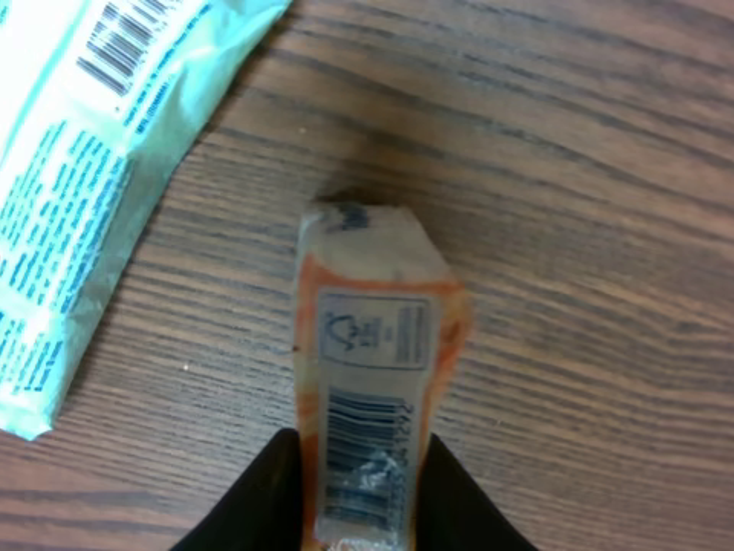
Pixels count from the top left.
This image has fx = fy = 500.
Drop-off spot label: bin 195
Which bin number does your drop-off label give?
The label gives bin 195.
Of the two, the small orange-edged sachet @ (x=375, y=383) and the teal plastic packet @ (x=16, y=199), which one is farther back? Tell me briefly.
The teal plastic packet is further.
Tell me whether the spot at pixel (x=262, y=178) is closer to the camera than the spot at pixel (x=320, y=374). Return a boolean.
false
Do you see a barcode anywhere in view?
Yes, there is a barcode in view.
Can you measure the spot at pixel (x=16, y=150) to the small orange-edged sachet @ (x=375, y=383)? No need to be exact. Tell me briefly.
About 88 mm apart.
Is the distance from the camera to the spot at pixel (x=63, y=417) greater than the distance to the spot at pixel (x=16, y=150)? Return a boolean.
true
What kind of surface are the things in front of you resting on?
They are on a brown surface with a dark wood grain.
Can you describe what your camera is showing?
Two plastic packets, one white with orange edges near dark gripper fingers and one teal with blue print at the upper left, lie on a surface with a wood-grain look.
